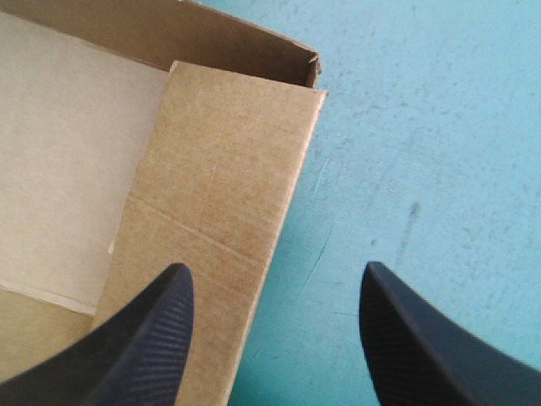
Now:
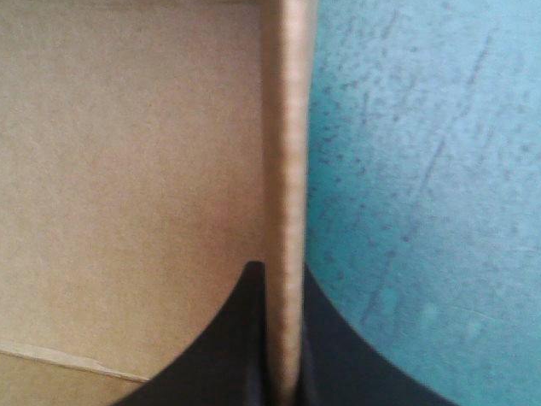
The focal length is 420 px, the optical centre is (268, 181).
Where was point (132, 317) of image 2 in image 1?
out of view
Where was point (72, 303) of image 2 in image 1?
out of view
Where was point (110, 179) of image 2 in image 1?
out of view
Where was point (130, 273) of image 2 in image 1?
out of view
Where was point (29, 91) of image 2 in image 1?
out of view
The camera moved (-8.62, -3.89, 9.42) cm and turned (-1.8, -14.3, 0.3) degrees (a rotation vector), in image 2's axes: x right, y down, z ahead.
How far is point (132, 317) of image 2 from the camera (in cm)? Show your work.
Match in image 1: out of view, so can't triangulate
Depth by eye ≈ 18.7 cm
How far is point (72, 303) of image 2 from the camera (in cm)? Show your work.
Match in image 1: out of view, so can't triangulate
Depth by eye ≈ 18.9 cm
